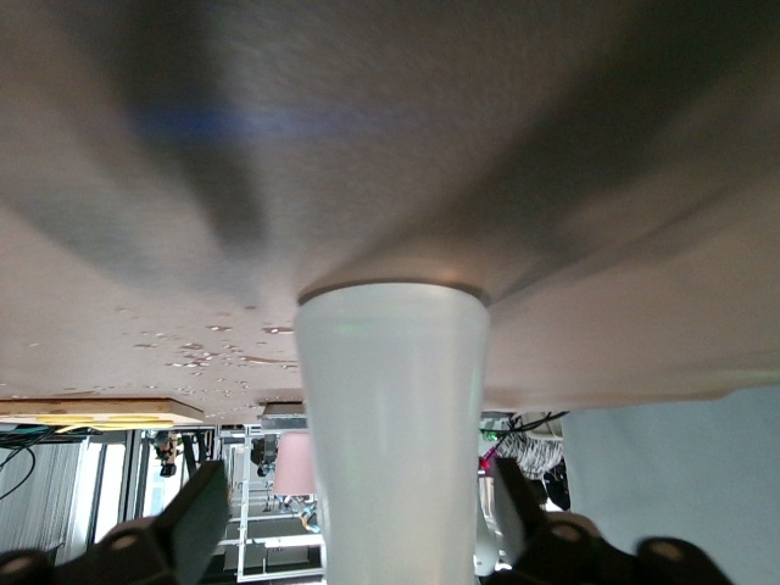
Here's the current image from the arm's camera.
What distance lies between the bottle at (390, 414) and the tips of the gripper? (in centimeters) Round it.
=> 3 centimeters
